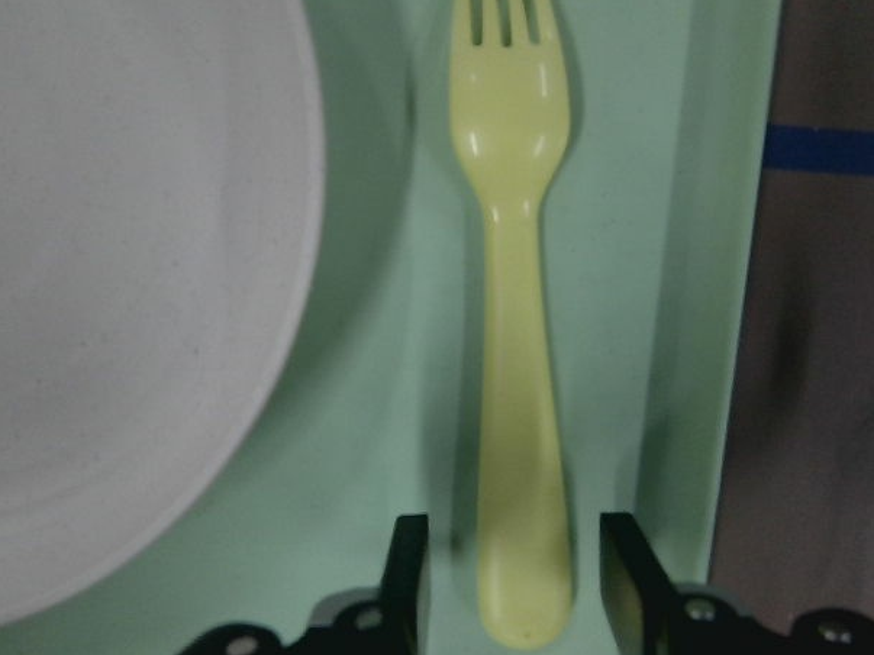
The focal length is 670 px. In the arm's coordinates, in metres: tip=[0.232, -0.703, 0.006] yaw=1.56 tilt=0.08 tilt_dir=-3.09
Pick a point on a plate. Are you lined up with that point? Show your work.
Plate: at (160, 107)
Spot straight below the gripper: (514, 554)
Gap right in the image ≈ -0.077 m
Gap up in the image ≈ 0.105 m
Image right, in the arm's axes = (cos(yaw), sin(yaw)) = (cos(1.56), sin(1.56)) = (0.011, 1.000)
Image up, in the arm's axes = (-sin(yaw), cos(yaw)) = (-1.000, 0.011)
Move = gap right × image right + gap up × image up = -0.077 × (0.011, 1.000) + 0.105 × (-1.000, 0.011) = (-0.106, -0.076) m
Target = tip + move = (0.232, -0.703) + (-0.106, -0.076) = (0.126, -0.779) m
Length of the move = √((-0.106)² + (-0.076)²) = 0.130 m
Lined up (within 0.02 m)? 0.130 ≥ 0.02, so no
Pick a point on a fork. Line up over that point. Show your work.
Fork: at (508, 77)
Spot straight below the gripper: (514, 554)
Gap right in the image ≈ 0.001 m
Gap up in the image ≈ 0.110 m
Image right, in the arm's axes = (cos(yaw), sin(yaw)) = (cos(1.56), sin(1.56)) = (0.011, 1.000)
Image up, in the arm's axes = (-sin(yaw), cos(yaw)) = (-1.000, 0.011)
Move = gap right × image right + gap up × image up = 0.001 × (0.011, 1.000) + 0.110 × (-1.000, 0.011) = (-0.110, 0.002) m
Target = tip + move = (0.232, -0.703) + (-0.110, 0.002) = (0.122, -0.701) m
Length of the move = √((-0.110)² + 0.002²) = 0.110 m
Lined up before moving (within 0.02 m)? 0.110 ≥ 0.02, so no
